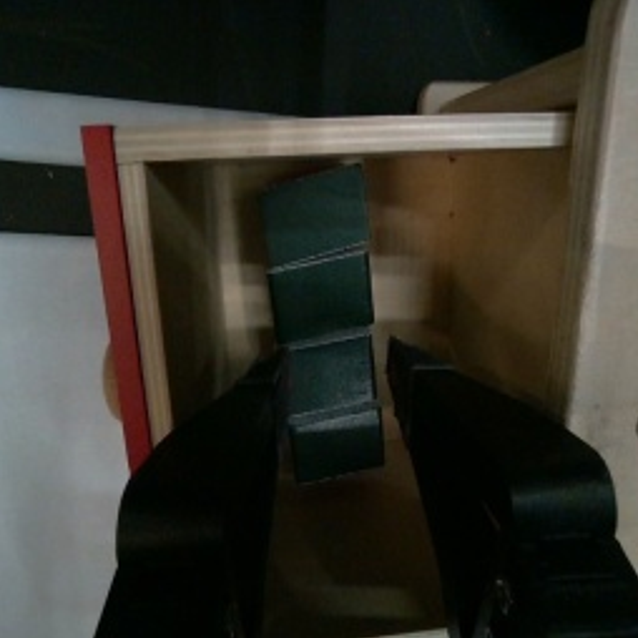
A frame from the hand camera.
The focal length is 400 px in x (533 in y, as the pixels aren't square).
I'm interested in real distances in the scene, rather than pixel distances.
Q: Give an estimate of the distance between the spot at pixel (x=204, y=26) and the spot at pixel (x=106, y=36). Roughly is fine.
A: Around 4 centimetres
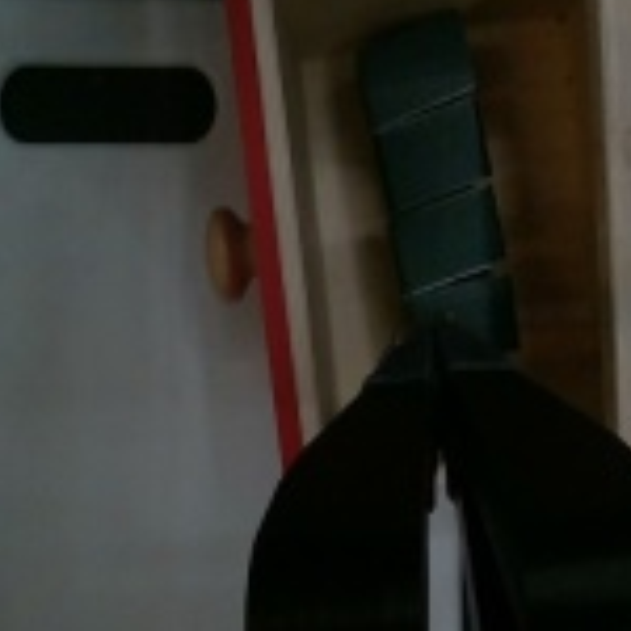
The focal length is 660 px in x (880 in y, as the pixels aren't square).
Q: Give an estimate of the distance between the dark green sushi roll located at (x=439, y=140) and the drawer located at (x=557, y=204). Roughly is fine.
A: Around 7 centimetres
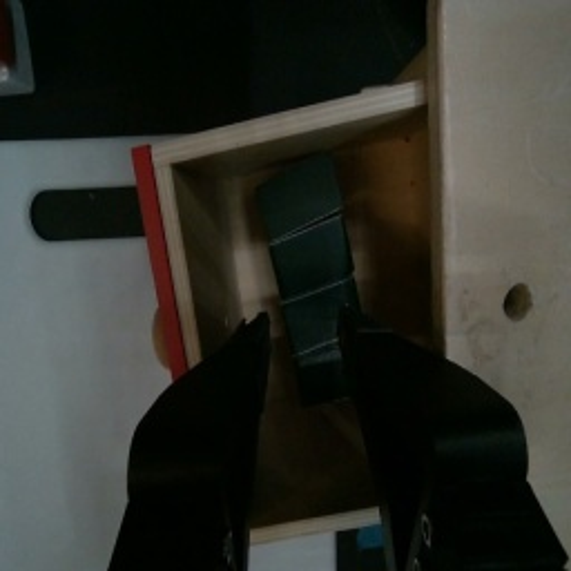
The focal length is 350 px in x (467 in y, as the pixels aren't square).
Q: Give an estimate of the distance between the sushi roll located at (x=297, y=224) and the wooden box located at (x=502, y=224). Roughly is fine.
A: Around 9 centimetres
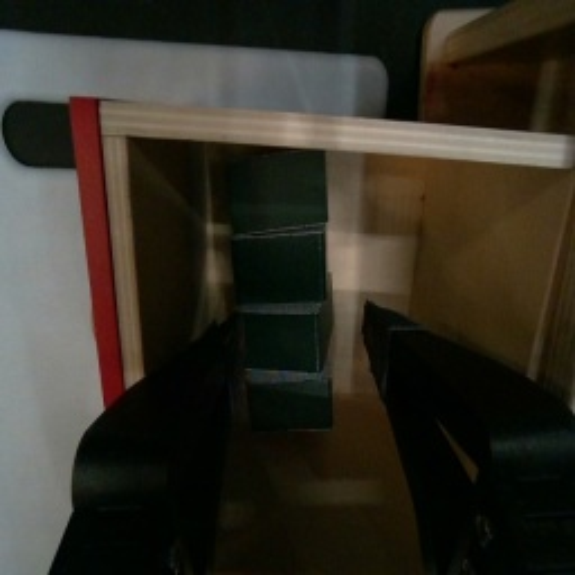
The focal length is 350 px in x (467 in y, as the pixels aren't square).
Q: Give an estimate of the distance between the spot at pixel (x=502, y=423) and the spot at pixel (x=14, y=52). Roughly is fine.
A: Around 20 centimetres
